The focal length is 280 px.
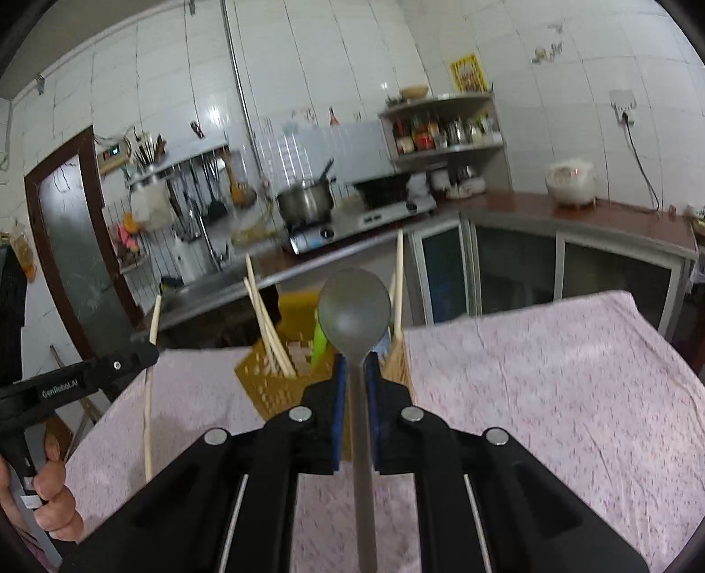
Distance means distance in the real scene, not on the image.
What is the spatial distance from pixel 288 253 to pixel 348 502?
1.096m

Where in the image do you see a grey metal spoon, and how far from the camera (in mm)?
(354, 313), 154 mm

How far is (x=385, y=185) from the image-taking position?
4.133ft

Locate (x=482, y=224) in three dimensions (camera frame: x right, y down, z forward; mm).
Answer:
(597, -286, 1152)

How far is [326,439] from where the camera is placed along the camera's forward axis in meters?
0.079

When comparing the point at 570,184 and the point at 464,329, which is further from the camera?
the point at 570,184

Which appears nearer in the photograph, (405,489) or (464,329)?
(405,489)

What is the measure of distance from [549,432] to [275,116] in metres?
1.684

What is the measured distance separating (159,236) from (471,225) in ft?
5.299

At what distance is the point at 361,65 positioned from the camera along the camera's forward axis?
54.99 inches

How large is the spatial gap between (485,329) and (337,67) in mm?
1762

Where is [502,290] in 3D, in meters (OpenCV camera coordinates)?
(0.746, 0.019, 1.236)

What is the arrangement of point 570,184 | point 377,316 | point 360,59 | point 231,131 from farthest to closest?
point 360,59
point 231,131
point 570,184
point 377,316

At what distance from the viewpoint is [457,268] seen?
1.342 meters

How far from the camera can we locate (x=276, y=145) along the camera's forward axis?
134.8 centimetres

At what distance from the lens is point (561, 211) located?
87.5 cm

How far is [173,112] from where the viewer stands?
1048mm

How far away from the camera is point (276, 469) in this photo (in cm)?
6.1
